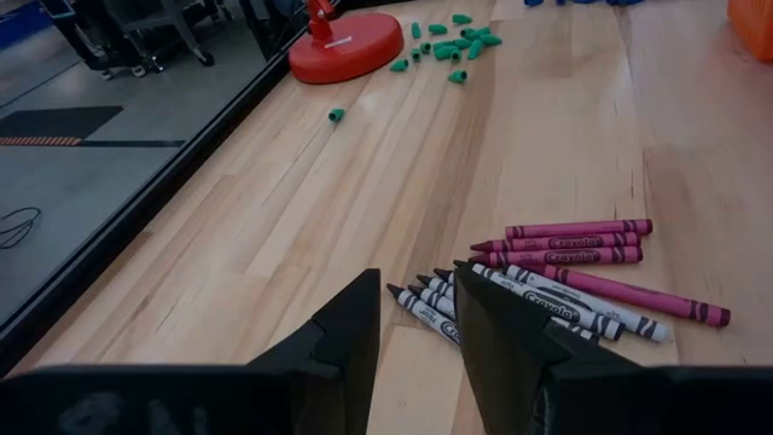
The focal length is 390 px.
Query: If the arm swaps the places of the grey-white crayon at (637, 324) and the grey crayon at (436, 320), which way does the grey-white crayon at (637, 324) travel in the image, right or left?
Result: left
Query: Told to pick the object farther left in the photo, which should the robot choose: the grey crayon at (436, 320) or the grey-white crayon at (637, 324)?
Result: the grey crayon
